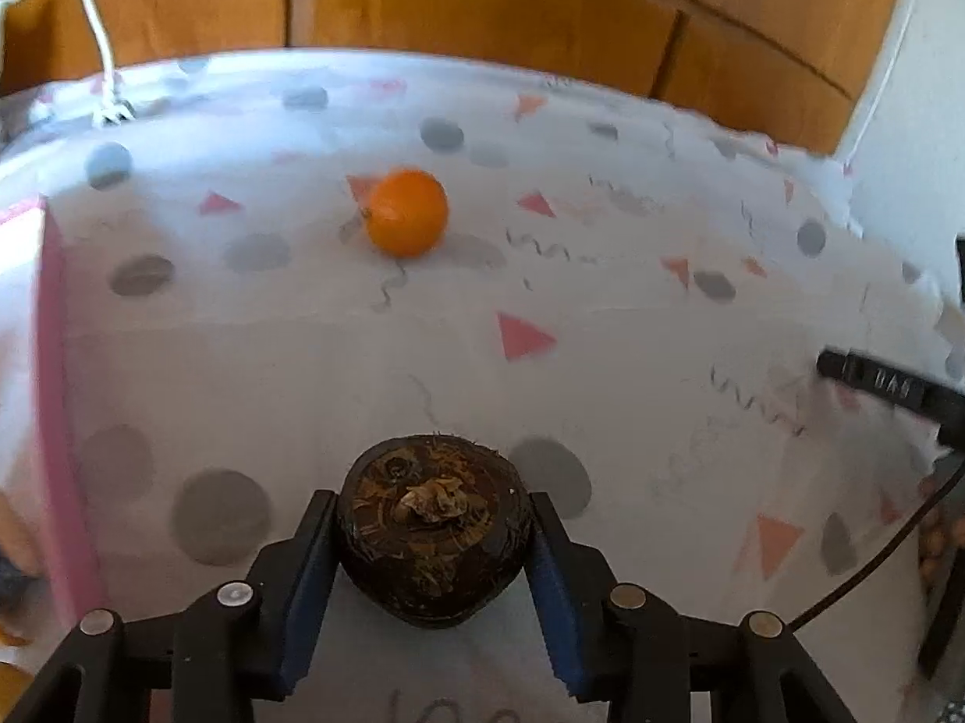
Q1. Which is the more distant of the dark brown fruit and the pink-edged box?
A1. pink-edged box

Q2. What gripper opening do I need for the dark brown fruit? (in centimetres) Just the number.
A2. 4.4

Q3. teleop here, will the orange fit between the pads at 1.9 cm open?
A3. No.

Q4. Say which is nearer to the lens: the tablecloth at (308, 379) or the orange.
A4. tablecloth

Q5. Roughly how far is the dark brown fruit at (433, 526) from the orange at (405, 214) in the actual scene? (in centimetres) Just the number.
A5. 14.0

